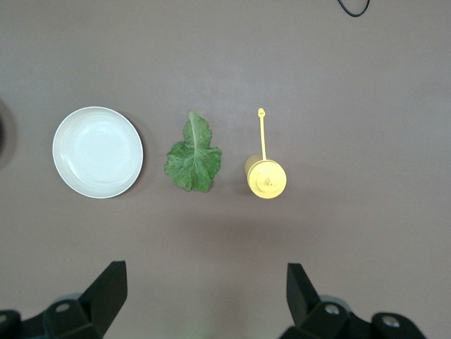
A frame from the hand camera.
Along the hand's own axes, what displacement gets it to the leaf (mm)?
The gripper-frame move from the fingertips to the leaf is 59 mm left, 23 mm up and 441 mm forward.
